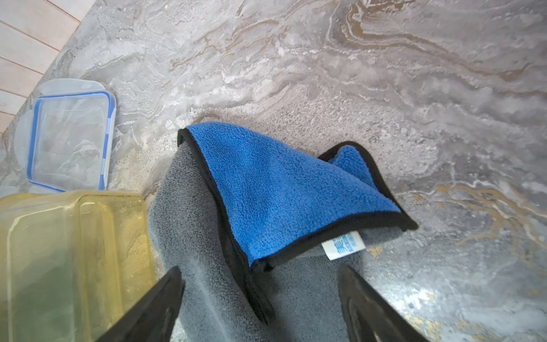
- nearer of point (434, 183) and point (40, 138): point (434, 183)
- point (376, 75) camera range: 6 inches
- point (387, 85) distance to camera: 6 inches
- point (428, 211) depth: 5 inches
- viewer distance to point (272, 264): 6 inches
